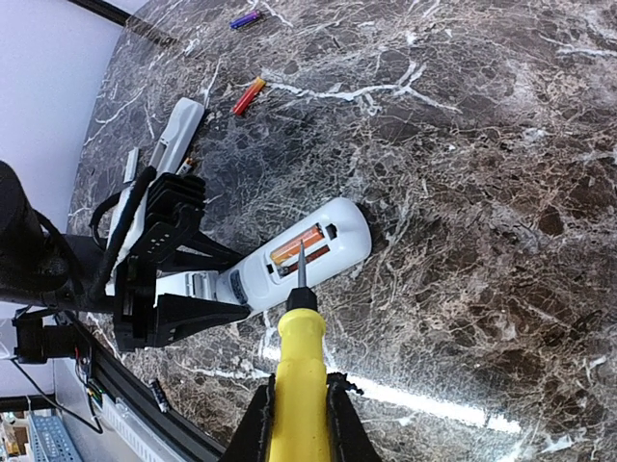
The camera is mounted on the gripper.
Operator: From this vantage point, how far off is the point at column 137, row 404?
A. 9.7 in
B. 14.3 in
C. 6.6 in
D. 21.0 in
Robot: B
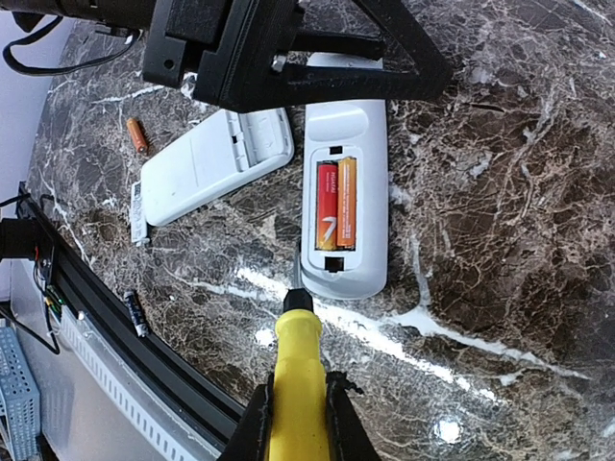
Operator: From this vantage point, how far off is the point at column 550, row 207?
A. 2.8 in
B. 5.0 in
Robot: B
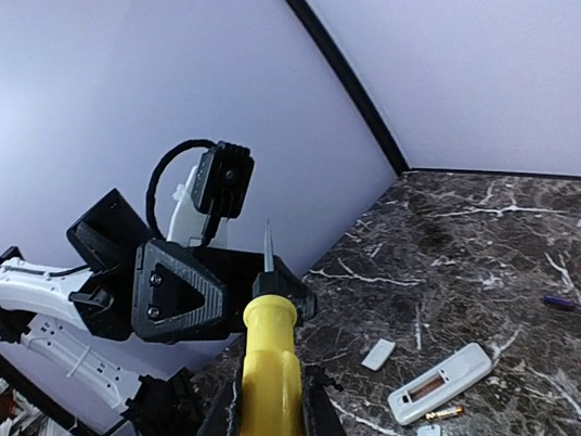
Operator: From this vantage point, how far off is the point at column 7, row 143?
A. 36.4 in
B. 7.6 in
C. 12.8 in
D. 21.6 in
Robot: D
